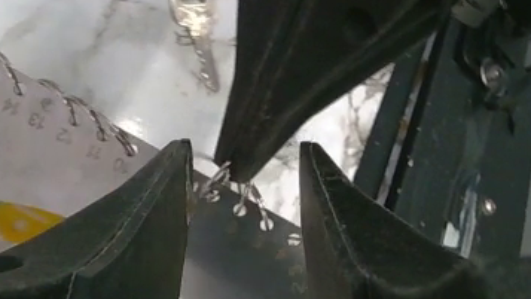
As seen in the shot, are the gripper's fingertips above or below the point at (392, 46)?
below

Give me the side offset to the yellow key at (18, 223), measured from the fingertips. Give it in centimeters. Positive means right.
-7.3

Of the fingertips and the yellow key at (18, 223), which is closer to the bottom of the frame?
the yellow key at (18, 223)

